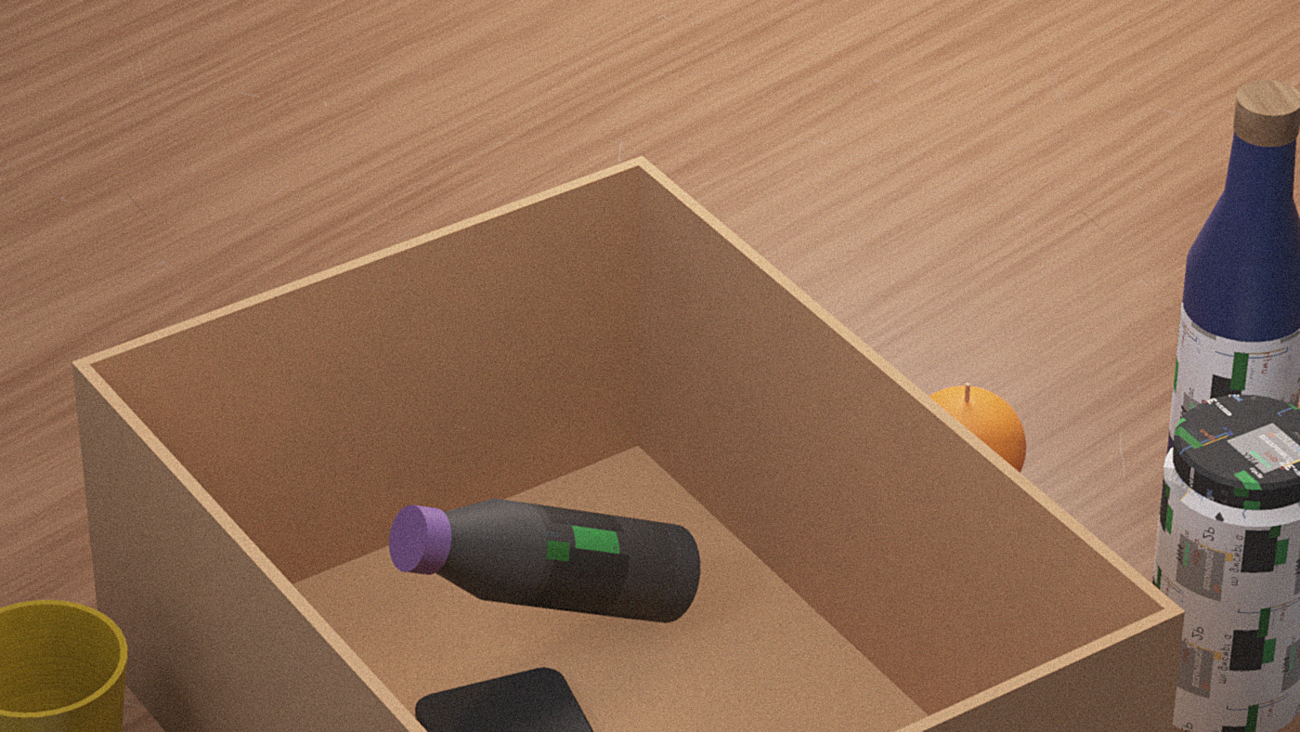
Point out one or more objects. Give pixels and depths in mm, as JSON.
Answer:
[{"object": "jar", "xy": [1234, 563], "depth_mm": 1733}]

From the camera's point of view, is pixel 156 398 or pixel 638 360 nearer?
pixel 156 398

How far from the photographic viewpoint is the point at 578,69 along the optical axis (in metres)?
2.26

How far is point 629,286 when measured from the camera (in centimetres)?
191.0

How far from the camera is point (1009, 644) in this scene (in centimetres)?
172.7

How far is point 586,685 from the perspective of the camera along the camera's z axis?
1827 mm

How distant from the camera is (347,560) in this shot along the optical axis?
6.224ft

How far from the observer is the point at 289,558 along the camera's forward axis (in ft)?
6.15

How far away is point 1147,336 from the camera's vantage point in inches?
80.80

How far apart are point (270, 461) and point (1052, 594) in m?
0.38

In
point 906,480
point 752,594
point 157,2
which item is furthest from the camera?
point 157,2

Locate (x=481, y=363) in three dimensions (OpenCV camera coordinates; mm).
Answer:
(-80, -1, 1880)

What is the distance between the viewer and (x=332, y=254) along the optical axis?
6.919 ft

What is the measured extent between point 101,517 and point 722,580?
0.991ft

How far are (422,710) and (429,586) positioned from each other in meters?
0.10

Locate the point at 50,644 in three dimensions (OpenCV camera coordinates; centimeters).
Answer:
(-26.3, 12.2, 174.3)

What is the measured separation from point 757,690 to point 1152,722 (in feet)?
0.80

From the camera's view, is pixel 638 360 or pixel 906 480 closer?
pixel 906 480
